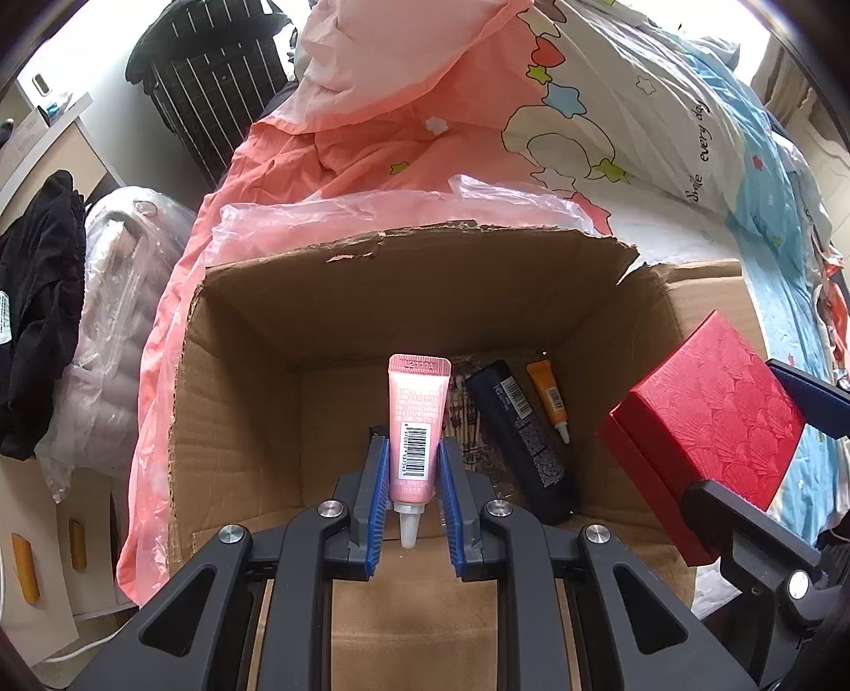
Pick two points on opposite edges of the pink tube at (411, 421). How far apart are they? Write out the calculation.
Real span ≈ 6.3 cm
Edge pixels: (398, 514), (421, 355)
Apparent span = √((421 − 398)² + (514 − 355)²) = 161 px
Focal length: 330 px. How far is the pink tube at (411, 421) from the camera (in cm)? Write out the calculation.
Depth = focal length × real span / apparent span = 330 × 6.3 / 161 = 12.9 cm
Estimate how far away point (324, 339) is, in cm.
22.6
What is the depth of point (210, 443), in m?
0.136
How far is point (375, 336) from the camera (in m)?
0.234
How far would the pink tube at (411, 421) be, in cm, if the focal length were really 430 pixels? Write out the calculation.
Depth = focal length × real span / apparent span = 430 × 6.3 / 161 = 16.8 cm
